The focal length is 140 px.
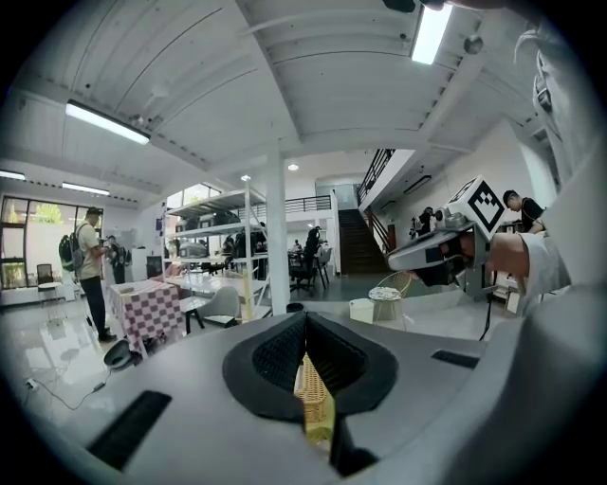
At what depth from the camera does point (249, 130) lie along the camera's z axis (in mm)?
1768

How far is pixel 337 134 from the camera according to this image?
6.262ft

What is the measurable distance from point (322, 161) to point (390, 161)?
4.637 metres

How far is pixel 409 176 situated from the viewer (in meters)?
3.225

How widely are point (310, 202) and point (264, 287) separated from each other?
6.475 metres

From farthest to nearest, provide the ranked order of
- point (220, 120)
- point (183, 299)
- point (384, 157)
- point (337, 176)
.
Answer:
point (337, 176), point (384, 157), point (183, 299), point (220, 120)

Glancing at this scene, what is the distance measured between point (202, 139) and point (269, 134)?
1.107m

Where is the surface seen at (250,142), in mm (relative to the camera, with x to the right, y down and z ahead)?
(-906, -1673, 2045)

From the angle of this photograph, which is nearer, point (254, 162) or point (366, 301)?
point (366, 301)

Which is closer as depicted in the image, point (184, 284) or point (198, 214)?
point (184, 284)

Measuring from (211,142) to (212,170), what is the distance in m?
0.623

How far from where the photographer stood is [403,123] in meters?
1.579

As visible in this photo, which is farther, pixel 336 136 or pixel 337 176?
pixel 337 176

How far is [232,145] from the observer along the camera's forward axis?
203.1 cm

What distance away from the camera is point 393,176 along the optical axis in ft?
9.416

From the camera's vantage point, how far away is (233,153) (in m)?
2.250

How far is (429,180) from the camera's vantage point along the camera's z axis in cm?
265.4

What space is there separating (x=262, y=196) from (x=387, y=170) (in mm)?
3095

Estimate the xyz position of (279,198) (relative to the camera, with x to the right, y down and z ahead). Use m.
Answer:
(-0.368, -0.627, 2.005)

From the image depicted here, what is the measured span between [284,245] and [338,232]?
201.5 centimetres

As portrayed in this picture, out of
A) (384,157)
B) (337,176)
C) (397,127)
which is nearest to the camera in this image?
(397,127)

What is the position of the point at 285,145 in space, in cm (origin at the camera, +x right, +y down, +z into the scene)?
(-30.1, -154.6, 203.1)

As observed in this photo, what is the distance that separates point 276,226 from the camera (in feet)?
6.574
